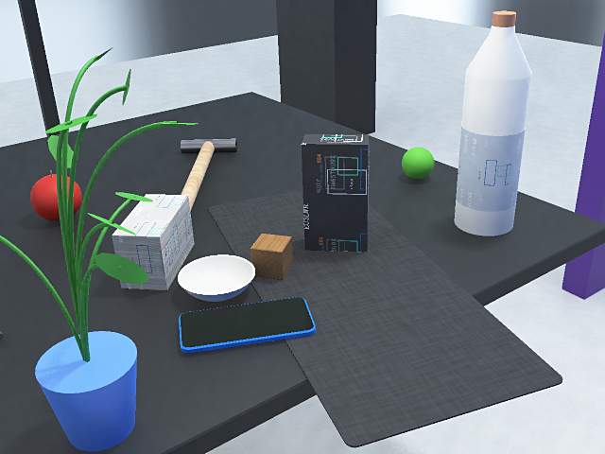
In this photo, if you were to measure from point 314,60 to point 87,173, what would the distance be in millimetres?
2267

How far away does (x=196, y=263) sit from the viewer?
2.931 ft

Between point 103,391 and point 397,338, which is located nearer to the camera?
point 103,391

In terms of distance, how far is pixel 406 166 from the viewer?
1163mm

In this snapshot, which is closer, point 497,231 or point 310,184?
point 310,184

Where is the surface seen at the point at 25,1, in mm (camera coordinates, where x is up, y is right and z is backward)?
(895, -1098, -2648)

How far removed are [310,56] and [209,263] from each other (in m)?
2.637

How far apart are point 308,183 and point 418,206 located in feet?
0.821

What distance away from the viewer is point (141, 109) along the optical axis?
4.085m

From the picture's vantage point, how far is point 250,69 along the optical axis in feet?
16.081

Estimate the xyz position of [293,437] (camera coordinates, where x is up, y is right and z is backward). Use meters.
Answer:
(-0.504, -0.022, -1.597)

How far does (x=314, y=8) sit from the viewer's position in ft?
10.610

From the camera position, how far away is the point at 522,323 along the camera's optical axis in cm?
198.0

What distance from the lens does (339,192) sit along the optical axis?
2.993ft

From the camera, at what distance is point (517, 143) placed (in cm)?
92.9

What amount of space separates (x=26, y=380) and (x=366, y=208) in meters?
0.474

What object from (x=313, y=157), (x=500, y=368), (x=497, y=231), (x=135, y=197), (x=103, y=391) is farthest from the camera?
(x=497, y=231)

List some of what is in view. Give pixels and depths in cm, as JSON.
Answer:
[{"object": "hammer", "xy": [202, 161], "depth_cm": 123.2}, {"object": "bowl", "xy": [216, 277], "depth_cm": 89.6}]
